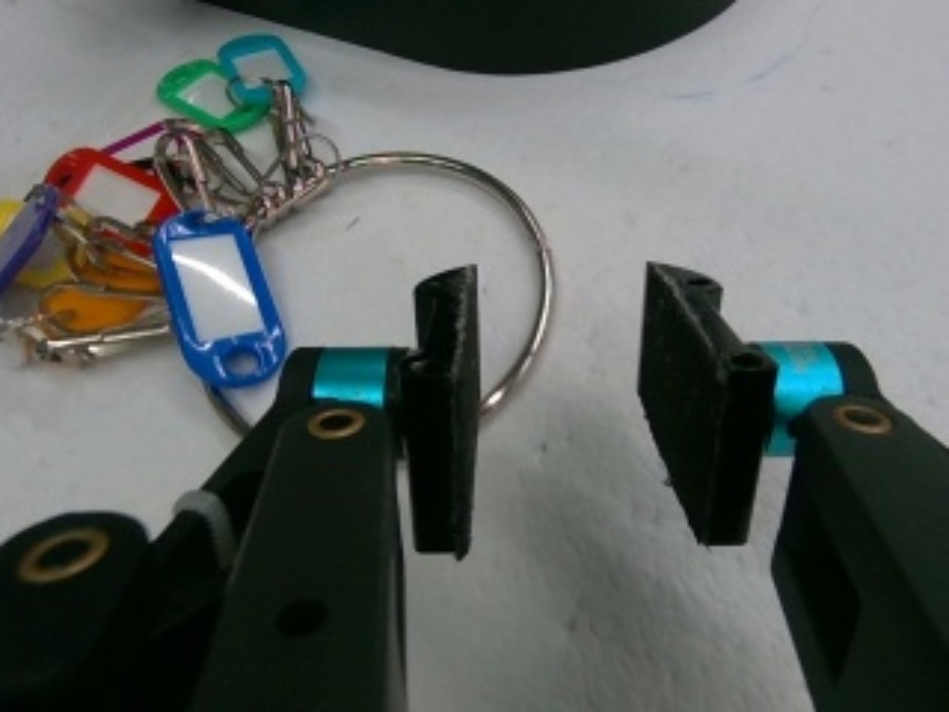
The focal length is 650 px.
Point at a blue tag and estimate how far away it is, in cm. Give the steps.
Pixel: (223, 315)
Opposite edges: (174, 313), (264, 283)
Size in the image = √((264 - 174)² + (313 - 283)²) = 95 px
Real size ≈ 2.0 cm
Distance = focal length · real size / size in the image = 650 · 2.0 / 95 = 13.7 cm
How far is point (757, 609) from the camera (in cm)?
10.5
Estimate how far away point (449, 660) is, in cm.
10.7
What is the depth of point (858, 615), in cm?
6.2
